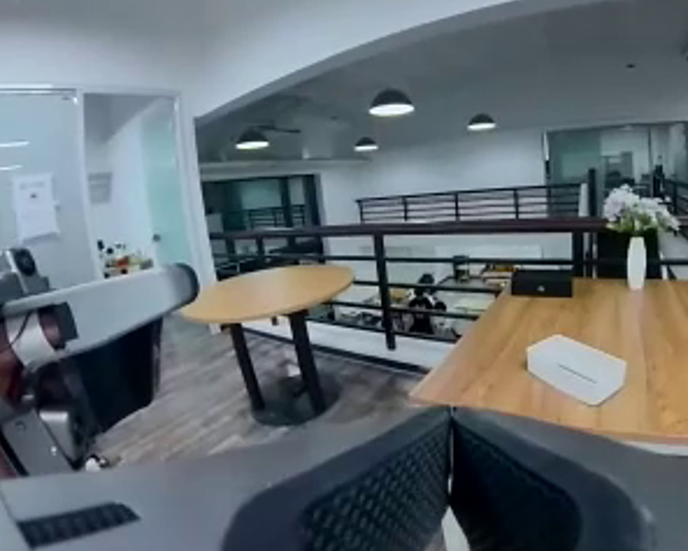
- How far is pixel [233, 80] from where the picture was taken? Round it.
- 10 feet
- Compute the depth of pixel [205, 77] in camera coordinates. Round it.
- 11 feet
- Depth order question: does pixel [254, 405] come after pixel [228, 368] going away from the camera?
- no
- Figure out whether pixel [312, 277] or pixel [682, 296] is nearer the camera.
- pixel [682, 296]
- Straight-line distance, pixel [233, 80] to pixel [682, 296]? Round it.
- 12 feet
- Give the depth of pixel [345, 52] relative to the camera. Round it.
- 7 feet
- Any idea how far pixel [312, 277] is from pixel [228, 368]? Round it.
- 4 feet
